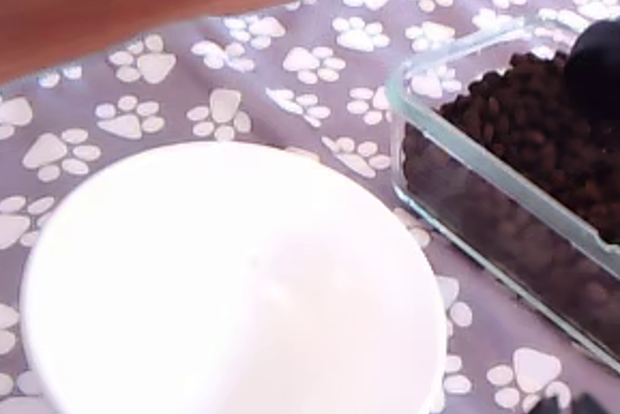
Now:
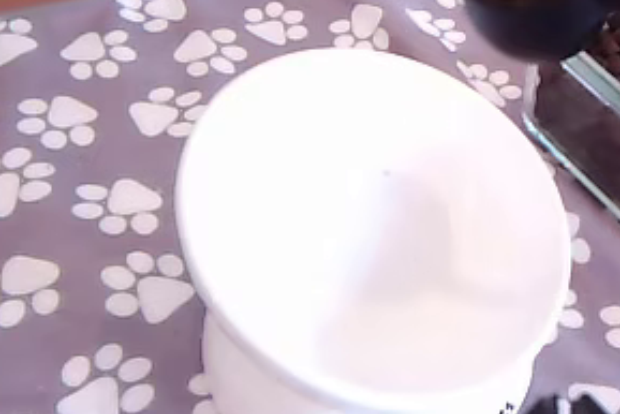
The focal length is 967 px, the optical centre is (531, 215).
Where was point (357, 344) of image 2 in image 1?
out of view
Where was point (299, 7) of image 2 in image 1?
[153, 98]
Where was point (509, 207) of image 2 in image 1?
[379, 282]
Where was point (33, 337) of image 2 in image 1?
out of view
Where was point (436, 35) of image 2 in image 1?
[299, 112]
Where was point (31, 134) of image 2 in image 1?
out of view
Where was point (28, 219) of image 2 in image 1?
out of view
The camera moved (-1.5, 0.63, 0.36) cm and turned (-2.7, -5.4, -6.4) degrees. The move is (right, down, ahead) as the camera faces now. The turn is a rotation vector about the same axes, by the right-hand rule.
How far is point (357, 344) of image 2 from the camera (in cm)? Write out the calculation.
Match in image 1: out of view, so can't triangulate
Depth by eye ≈ 30.8 cm
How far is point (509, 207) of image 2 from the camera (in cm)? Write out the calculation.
Match in image 1: (379, 282)
Lens distortion: small
Without the rotation = (379, 282) rotated by (2.7, 5.4, 6.4) degrees = (467, 224)
Parallax in x = 467 - 509 = -42 px
Pixels from centre = 467 - 531 = -64 px
Depth = (focal length · move right - pixels from centre · move ahead) / parallax = (967 · (-1.5) - (-64) · 0.36) / (-42) = (-1450.5 - (-23.04)) / (-42) = -1427.46 / (-42) = 34.0 cm
